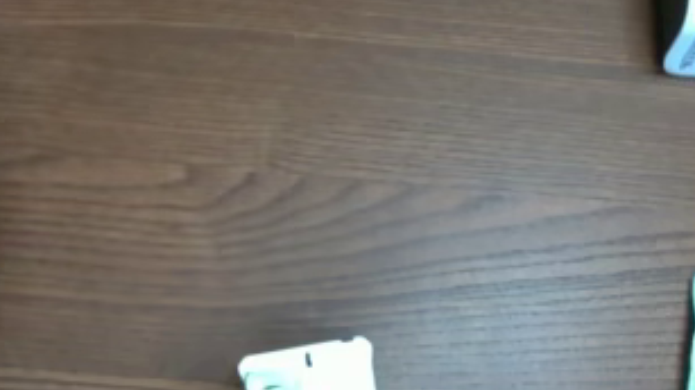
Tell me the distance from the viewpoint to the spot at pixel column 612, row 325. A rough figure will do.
41 cm from the camera.
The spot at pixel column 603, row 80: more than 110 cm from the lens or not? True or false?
false
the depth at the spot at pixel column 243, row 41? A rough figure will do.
It's about 47 cm away.
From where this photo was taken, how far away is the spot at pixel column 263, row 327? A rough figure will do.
Somewhere near 42 cm.
